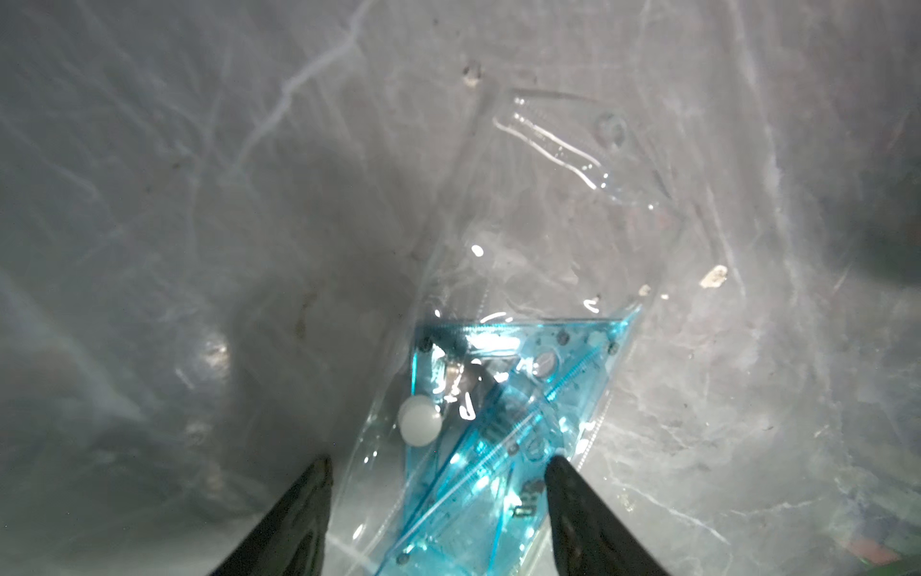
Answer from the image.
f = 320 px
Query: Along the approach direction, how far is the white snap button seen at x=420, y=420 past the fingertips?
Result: Around 7 millimeters forward.
